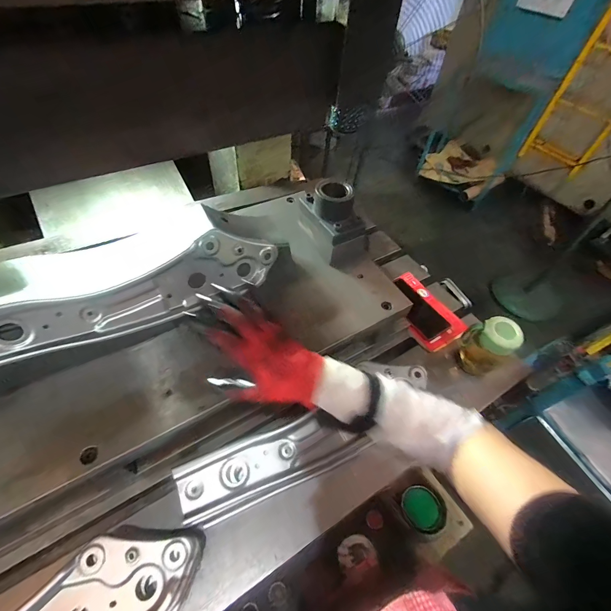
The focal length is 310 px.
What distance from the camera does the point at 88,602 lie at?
379mm

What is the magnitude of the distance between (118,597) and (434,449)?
16.69 inches

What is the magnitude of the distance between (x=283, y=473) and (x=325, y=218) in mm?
451

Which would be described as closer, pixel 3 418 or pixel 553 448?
pixel 3 418

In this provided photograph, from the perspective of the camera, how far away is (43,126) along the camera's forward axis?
0.267 meters

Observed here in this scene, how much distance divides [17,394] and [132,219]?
0.607 meters

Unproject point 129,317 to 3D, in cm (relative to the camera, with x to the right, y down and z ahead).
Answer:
(-25.2, 1.7, 44.5)

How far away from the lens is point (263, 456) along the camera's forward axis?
0.484m

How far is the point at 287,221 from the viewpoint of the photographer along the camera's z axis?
0.742 m

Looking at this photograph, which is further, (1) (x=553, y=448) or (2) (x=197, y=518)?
(1) (x=553, y=448)

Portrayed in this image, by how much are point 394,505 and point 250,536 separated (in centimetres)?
28.2

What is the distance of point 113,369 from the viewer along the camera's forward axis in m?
0.462

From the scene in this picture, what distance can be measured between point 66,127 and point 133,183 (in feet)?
3.021

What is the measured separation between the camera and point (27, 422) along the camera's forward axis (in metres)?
0.417

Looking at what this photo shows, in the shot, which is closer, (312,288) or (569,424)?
(312,288)

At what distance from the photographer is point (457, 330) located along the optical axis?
695 millimetres

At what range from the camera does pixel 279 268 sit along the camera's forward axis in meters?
0.558

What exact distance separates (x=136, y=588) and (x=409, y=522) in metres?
0.443

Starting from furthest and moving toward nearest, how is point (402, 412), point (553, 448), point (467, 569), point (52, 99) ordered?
point (553, 448), point (467, 569), point (402, 412), point (52, 99)

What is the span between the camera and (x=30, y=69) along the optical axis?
0.804ft

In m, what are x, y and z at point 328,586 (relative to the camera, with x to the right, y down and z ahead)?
(0.035, 0.420, 0.465)

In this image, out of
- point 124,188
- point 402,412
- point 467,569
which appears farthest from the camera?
point 124,188

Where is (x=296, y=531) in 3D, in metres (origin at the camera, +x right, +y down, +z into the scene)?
(-0.014, 0.339, 0.467)
